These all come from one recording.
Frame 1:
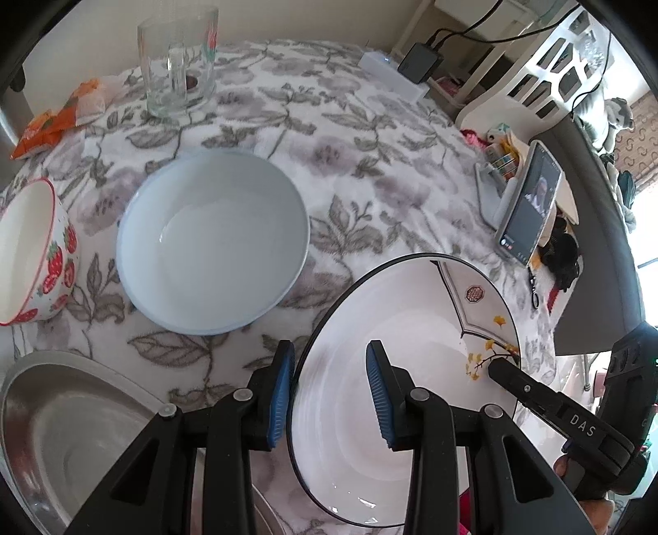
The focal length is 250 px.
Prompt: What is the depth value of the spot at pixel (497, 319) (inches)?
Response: 6.4

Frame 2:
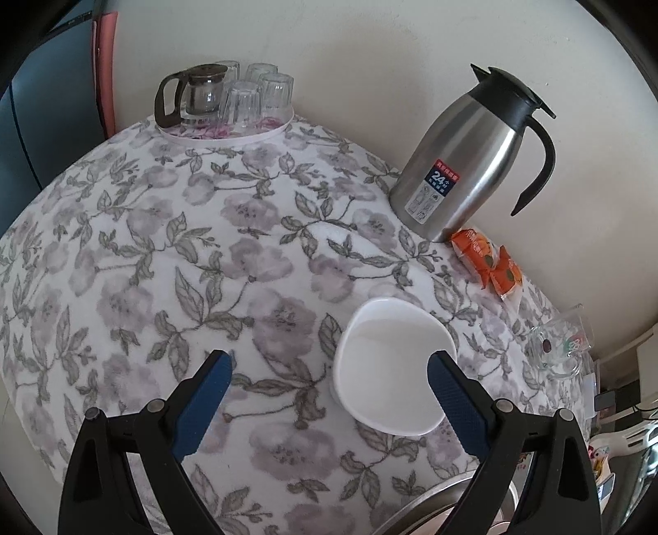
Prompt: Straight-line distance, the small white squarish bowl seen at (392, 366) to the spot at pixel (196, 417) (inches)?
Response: 8.1

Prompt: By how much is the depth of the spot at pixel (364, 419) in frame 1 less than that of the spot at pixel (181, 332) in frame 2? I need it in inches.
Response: 2.1

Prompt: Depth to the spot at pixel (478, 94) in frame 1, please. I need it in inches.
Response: 11.7

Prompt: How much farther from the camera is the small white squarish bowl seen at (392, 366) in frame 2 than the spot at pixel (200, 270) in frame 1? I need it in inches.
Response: 3.8

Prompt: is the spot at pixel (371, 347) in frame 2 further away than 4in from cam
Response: Yes

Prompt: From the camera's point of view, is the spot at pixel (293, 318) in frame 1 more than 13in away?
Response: No

